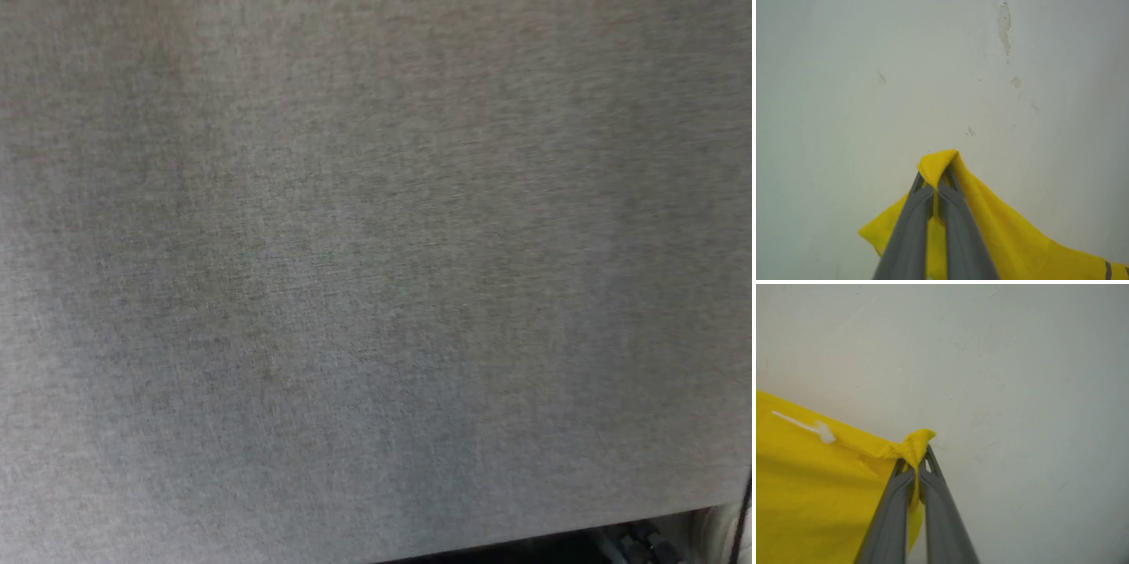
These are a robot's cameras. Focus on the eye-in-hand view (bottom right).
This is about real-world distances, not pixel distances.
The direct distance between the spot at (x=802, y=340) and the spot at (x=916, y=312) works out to 0.114 metres.
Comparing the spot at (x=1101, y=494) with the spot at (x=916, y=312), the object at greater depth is the spot at (x=1101, y=494).
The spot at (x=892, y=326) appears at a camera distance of 0.182 metres.
